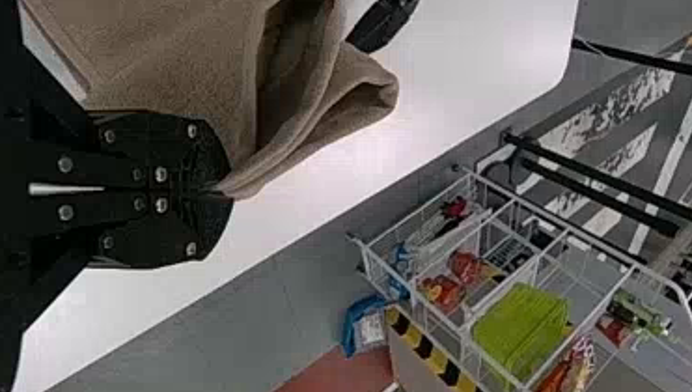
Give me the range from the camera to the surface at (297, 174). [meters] 0.491 m
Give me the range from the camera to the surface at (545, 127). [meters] 2.525 m
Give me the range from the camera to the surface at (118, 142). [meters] 0.142 m
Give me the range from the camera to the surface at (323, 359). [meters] 2.280 m
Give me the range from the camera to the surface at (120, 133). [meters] 0.142 m
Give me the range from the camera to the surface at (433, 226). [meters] 2.002 m
